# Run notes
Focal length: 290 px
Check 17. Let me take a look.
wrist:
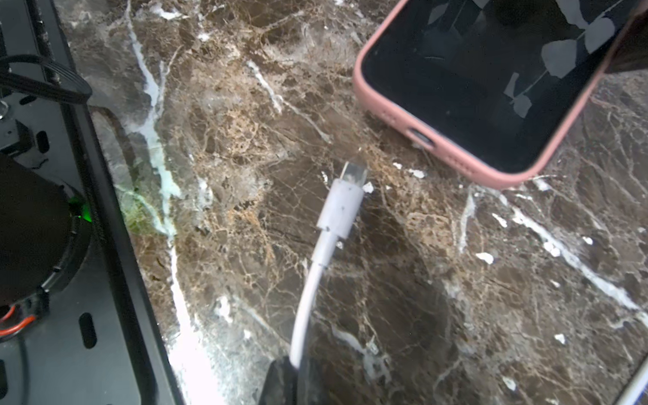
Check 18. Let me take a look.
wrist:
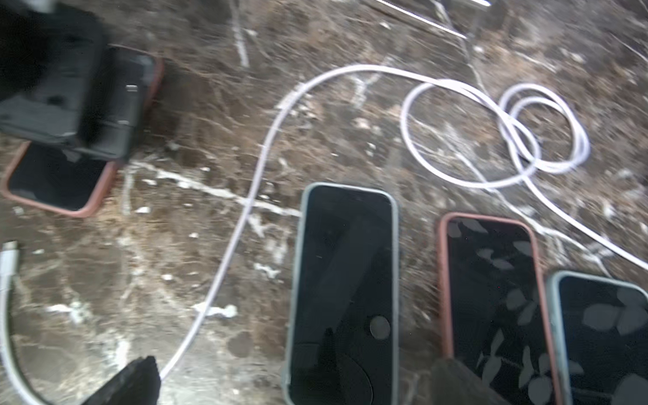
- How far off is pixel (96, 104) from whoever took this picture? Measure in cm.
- The distance from the camera to pixel (96, 104) comes out to 14.8 centimeters.
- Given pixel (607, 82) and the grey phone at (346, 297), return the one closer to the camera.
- Comparing pixel (607, 82) with the grey phone at (346, 297), the nearer to the camera is the grey phone at (346, 297).
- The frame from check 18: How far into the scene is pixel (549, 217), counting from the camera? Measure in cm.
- The camera is separated from pixel (549, 217) by 26.7 centimeters.
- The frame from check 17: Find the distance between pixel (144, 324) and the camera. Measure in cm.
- Seen from the camera, pixel (144, 324) lies at a depth of 13.2 centimeters.
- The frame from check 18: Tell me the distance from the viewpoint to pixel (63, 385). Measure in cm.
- The estimated depth of pixel (63, 385) from the camera is 16.5 centimeters.
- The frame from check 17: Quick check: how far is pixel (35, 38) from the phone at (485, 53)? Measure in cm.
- distance from pixel (35, 38) to the phone at (485, 53) is roughly 28.2 centimeters
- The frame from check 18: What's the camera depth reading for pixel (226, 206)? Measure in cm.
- Pixel (226, 206) lies at roughly 22.1 centimeters from the camera.
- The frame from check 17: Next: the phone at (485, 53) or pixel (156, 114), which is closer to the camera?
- From the camera's viewpoint, the closer of the phone at (485, 53) and pixel (156, 114) is the phone at (485, 53).
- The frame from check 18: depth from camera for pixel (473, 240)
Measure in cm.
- The z-distance from the camera to pixel (473, 240) is 23.8 centimeters.
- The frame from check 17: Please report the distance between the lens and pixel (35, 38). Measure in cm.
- The image puts pixel (35, 38) at a depth of 18.5 centimeters.
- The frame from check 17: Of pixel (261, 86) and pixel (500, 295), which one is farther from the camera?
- Ranking pixel (500, 295) and pixel (261, 86) by depth, the farther comes out as pixel (261, 86).
